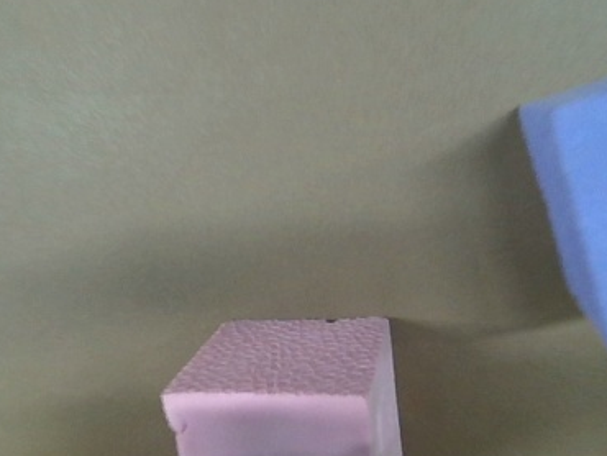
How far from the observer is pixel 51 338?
24.8 centimetres

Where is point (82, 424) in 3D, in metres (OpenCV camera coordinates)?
(-0.091, 0.081, 0.253)

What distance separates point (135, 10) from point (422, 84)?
0.329 ft

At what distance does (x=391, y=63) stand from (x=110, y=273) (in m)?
0.126

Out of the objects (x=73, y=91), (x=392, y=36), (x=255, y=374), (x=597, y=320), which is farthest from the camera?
(x=73, y=91)

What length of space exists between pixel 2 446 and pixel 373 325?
0.176m

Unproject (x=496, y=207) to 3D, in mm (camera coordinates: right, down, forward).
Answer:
(60, -6, 203)

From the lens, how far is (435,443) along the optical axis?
221mm

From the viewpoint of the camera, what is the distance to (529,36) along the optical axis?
7.57 inches

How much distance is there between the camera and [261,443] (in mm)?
164

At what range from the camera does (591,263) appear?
144 mm

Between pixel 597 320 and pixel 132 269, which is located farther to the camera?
pixel 132 269

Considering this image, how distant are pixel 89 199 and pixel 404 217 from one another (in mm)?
115

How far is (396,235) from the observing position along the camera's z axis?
21.1 cm

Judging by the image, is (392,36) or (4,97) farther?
(4,97)

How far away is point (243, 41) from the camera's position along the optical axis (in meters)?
0.210

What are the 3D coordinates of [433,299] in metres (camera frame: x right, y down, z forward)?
(0.042, 0.024, 0.212)

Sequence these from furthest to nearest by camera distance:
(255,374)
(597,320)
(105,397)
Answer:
(105,397)
(255,374)
(597,320)

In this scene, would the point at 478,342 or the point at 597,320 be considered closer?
the point at 597,320

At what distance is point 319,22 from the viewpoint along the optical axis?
0.669 ft

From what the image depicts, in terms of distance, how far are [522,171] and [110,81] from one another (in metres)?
0.141

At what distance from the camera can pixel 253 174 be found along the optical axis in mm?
217

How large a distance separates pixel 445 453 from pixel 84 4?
0.660 feet
